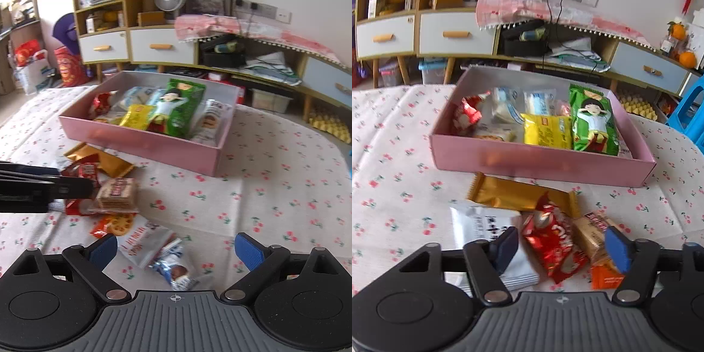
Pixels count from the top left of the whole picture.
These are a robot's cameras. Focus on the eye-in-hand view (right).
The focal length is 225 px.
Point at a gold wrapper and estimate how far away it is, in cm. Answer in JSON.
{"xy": [518, 194], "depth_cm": 20.5}
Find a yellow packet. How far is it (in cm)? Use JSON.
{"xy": [547, 130], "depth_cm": 24.8}
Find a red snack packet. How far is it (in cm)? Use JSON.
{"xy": [556, 242], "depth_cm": 16.8}
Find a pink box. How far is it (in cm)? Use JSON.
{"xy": [540, 160], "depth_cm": 22.0}
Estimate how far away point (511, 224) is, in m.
0.18
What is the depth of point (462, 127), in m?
0.24
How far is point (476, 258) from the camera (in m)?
0.08
